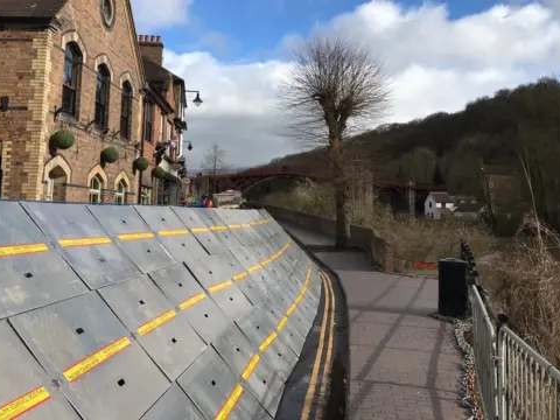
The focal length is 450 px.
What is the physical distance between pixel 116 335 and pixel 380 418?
119 inches

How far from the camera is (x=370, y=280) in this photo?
15.3 m

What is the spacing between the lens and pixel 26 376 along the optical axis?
3.02 meters

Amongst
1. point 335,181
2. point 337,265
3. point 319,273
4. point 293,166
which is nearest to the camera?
point 319,273

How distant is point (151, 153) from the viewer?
22.7 meters

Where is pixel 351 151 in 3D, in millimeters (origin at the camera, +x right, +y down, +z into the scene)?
(4159, -3404, 26094)

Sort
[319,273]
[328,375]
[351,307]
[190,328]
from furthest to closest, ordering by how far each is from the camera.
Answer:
[319,273] → [351,307] → [328,375] → [190,328]

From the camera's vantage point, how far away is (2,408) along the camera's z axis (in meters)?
2.69

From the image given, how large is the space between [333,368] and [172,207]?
396 cm

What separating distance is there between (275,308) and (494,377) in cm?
471

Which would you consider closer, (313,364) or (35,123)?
(313,364)

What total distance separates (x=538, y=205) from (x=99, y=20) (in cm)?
5495

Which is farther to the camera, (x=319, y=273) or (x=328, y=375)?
(x=319, y=273)

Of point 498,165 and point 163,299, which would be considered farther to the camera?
point 498,165

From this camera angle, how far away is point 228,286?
287 inches

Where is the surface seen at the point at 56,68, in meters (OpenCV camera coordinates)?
(-6.36, -4.04, 13.00)

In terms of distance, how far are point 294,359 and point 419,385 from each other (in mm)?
1956

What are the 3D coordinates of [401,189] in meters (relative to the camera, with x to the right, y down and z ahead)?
(16.27, -2.72, 60.03)

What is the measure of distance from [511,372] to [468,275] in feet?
21.0

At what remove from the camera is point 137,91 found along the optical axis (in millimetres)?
19318

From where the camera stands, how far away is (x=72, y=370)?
133 inches

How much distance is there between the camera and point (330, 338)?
8501mm

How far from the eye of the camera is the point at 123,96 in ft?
60.4
